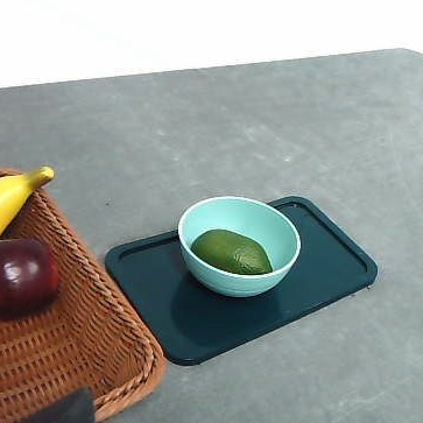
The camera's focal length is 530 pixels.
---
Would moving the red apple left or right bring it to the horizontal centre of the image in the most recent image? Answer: right
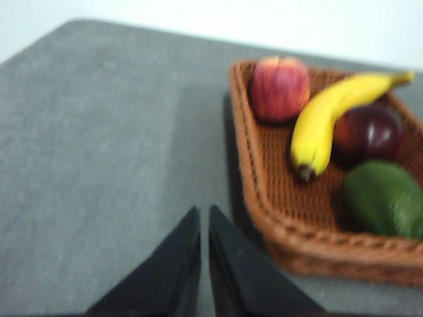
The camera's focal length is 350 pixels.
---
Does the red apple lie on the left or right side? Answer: right
